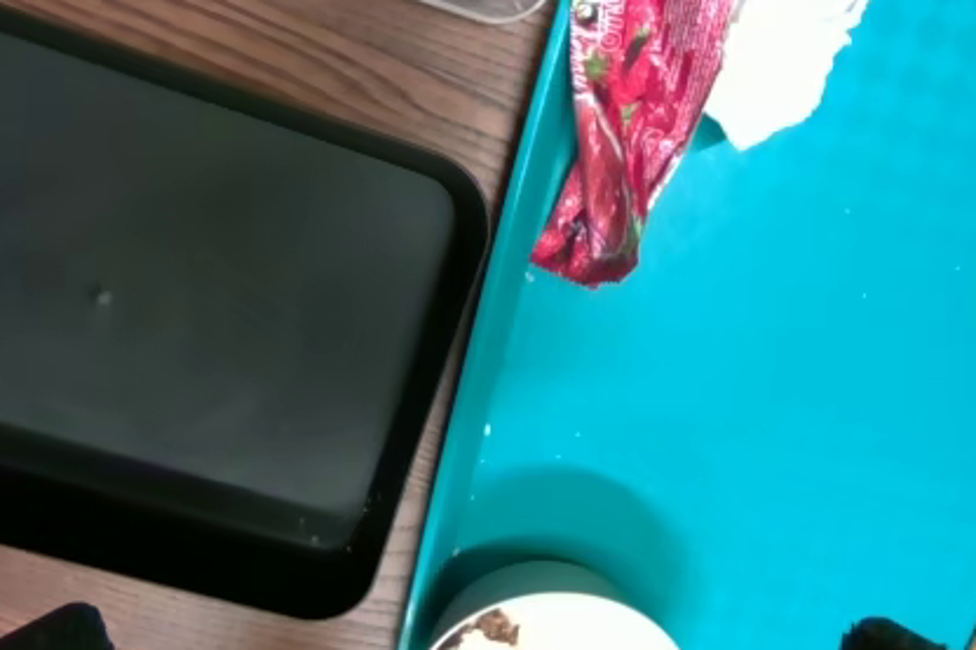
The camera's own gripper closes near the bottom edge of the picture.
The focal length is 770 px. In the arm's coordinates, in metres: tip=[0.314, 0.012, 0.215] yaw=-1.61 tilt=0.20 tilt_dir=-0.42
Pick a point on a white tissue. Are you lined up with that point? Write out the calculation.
White tissue: at (796, 19)
Where the gripper would land: (435, 318)
Offset right in the image ~ 0.120 m
Offset up in the image ~ 0.108 m
Image right, in the arm's axes = (cos(yaw), sin(yaw)) = (cos(-1.61), sin(-1.61)) = (-0.039, -0.999)
Image up, in the arm's axes = (-sin(yaw), cos(yaw)) = (0.999, -0.039)
Move = offset right * image right + offset up * image up = 0.120 * (-0.039, -0.999) + 0.108 * (0.999, -0.039) = (0.103, -0.124) m
New position = tip + move = (0.314, 0.012) + (0.103, -0.124) = (0.417, -0.112) m
Distance to move = sqrt(0.103**2 + (-0.124)**2) = 0.161 m
Lined up (within 0.02 m)? 0.161 >= 0.02, so no
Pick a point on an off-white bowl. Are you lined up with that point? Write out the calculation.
Off-white bowl: at (547, 587)
Where the gripper would land: (435, 318)
Offset right in the image ~ 0.045 m
Offset up in the image ~ -0.107 m
Image right, in the arm's axes = (cos(yaw), sin(yaw)) = (cos(-1.61), sin(-1.61)) = (-0.039, -0.999)
Image up, in the arm's axes = (-sin(yaw), cos(yaw)) = (0.999, -0.039)
Move = offset right * image right + offset up * image up = 0.045 * (-0.039, -0.999) + (-0.107) * (0.999, -0.039) = (-0.109, -0.041) m
New position = tip + move = (0.314, 0.012) + (-0.109, -0.041) = (0.205, -0.029) m
Distance to move = sqrt((-0.109)**2 + (-0.041)**2) = 0.116 m
Lined up (within 0.02 m)? 0.116 >= 0.02, so no
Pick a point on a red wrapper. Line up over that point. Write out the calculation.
Red wrapper: at (651, 1)
Where the gripper would land: (435, 318)
Offset right in the image ~ 0.072 m
Offset up in the image ~ 0.114 m
Image right, in the arm's axes = (cos(yaw), sin(yaw)) = (cos(-1.61), sin(-1.61)) = (-0.039, -0.999)
Image up, in the arm's axes = (-sin(yaw), cos(yaw)) = (0.999, -0.039)
Move = offset right * image right + offset up * image up = 0.072 * (-0.039, -0.999) + 0.114 * (0.999, -0.039) = (0.111, -0.076) m
New position = tip + move = (0.314, 0.012) + (0.111, -0.076) = (0.425, -0.064) m
Distance to move = sqrt(0.111**2 + (-0.076)**2) = 0.135 m
Lined up already (within 0.02 m)? 0.135 >= 0.02, so no
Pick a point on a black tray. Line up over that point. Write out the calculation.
Black tray: at (104, 280)
Where the gripper would land: (435, 318)
Offset right in the image ~ -0.129 m
Offset up in the image ~ 0.015 m
Image right, in the arm's axes = (cos(yaw), sin(yaw)) = (cos(-1.61), sin(-1.61)) = (-0.039, -0.999)
Image up, in the arm's axes = (-sin(yaw), cos(yaw)) = (0.999, -0.039)
Move = offset right * image right + offset up * image up = -0.129 * (-0.039, -0.999) + 0.015 * (0.999, -0.039) = (0.020, 0.128) m
New position = tip + move = (0.314, 0.012) + (0.020, 0.128) = (0.334, 0.140) m
Distance to move = sqrt(0.020**2 + 0.128**2) = 0.130 m
Lined up already (within 0.02 m)? 0.130 >= 0.02, so no
